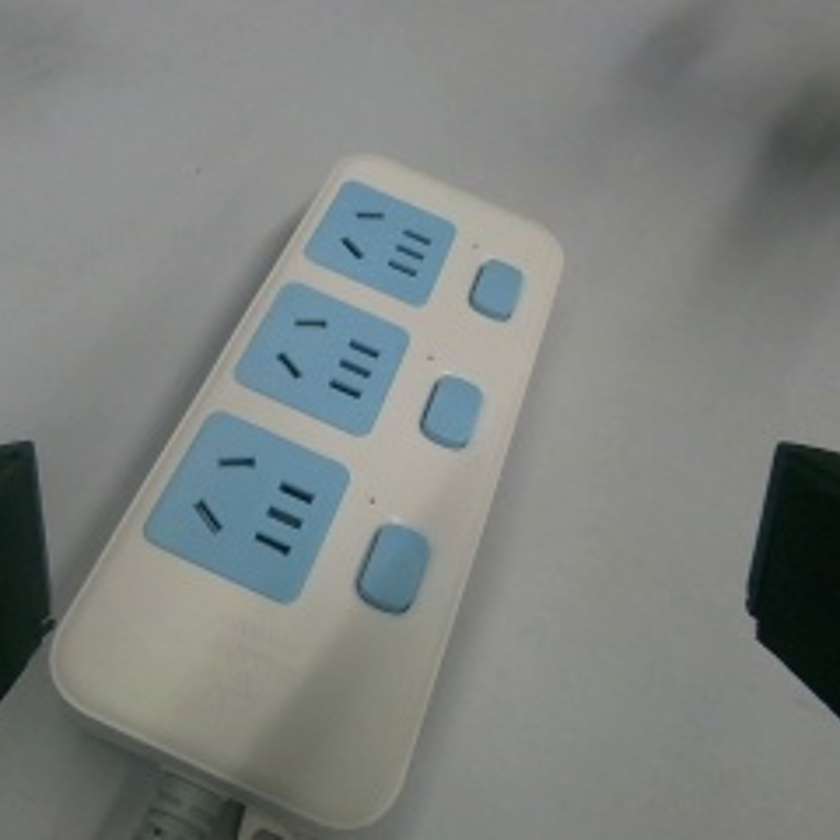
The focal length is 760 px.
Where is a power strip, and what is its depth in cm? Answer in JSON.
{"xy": [253, 631], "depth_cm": 14.8}
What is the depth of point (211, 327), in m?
0.216
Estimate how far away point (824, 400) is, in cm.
24.4
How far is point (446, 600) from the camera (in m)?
0.158
